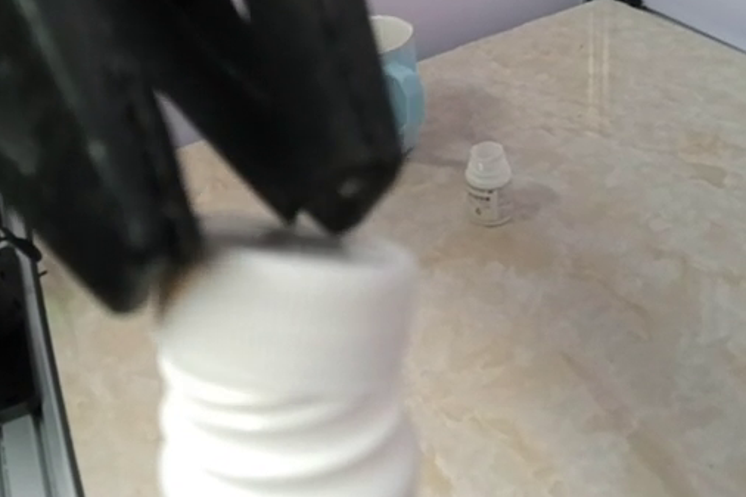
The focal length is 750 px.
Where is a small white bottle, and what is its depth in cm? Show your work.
Position in the image: (488, 168)
Endpoints: (486, 142), (490, 224)
Size in pixels = sqrt((490 - 486)^2 + (224 - 142)^2) = 82 px
Actual size: about 6.2 cm
Depth = focal length * actual size / size in pixels = 750 * 6.2 / 82 = 56.7 cm
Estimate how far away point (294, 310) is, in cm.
6.2
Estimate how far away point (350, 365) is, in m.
0.064
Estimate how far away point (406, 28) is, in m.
0.611
